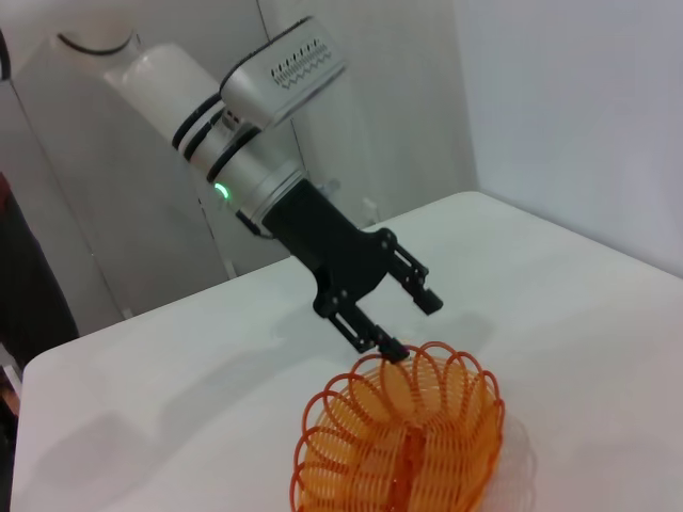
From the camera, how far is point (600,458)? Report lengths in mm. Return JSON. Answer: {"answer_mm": 442}
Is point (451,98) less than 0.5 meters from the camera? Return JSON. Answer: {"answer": false}
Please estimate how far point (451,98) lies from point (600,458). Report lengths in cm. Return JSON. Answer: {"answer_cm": 73.2}
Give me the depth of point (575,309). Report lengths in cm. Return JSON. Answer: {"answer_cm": 59.9}
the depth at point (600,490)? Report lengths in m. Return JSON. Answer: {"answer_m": 0.420}
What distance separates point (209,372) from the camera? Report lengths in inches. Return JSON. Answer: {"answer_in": 24.6}
